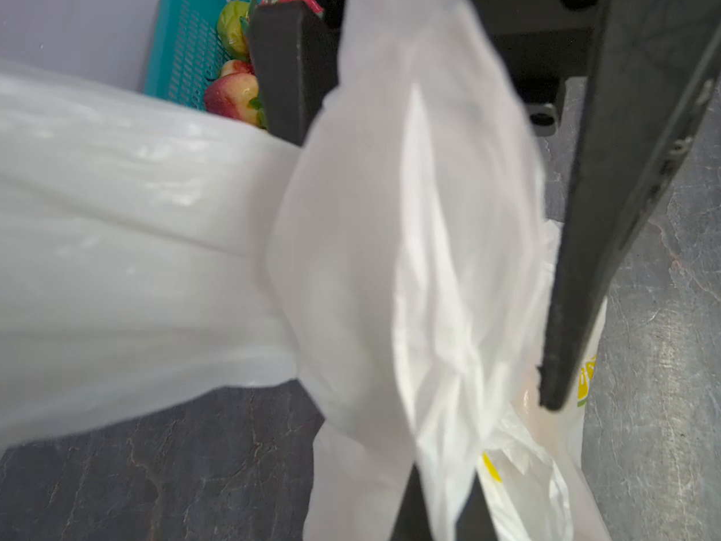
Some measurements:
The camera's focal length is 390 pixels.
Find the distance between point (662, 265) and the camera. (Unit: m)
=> The camera is separated from point (662, 265) by 0.330 m.
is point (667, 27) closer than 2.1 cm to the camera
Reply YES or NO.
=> NO.
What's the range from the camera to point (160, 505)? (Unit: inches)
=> Relative to the camera, point (160, 505) sits at a depth of 15.8 in.
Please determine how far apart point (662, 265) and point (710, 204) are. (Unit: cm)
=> The vector from point (662, 265) to point (710, 204) has a length of 8.6 cm.
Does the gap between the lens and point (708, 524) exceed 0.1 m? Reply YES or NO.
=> YES.
